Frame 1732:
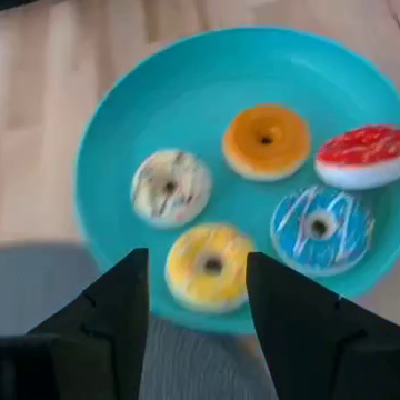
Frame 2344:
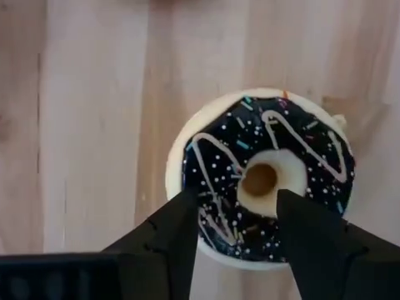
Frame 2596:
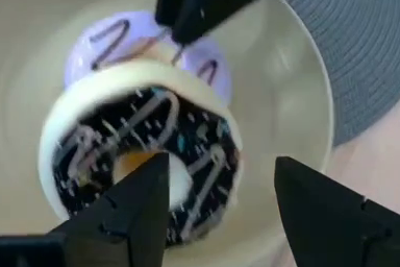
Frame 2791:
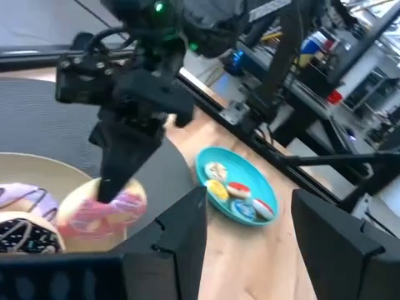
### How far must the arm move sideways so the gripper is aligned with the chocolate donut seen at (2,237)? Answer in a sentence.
In the left-right direction, the chocolate donut seen at (2,237) is displaced from the claw by 19.2 centimetres left.

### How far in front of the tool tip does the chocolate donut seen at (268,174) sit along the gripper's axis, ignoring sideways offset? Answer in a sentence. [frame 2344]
In the gripper's forward direction, the gap from the tips to the chocolate donut seen at (268,174) measures 2.3 centimetres.

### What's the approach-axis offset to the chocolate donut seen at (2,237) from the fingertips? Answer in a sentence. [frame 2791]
The along-axis distance from the fingertips to the chocolate donut seen at (2,237) works out to 8.0 centimetres.

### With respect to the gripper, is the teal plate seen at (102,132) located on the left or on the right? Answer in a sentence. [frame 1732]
To line up with the teal plate seen at (102,132), the gripper must shift left.

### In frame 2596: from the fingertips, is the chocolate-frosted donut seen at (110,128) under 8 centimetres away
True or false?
True.

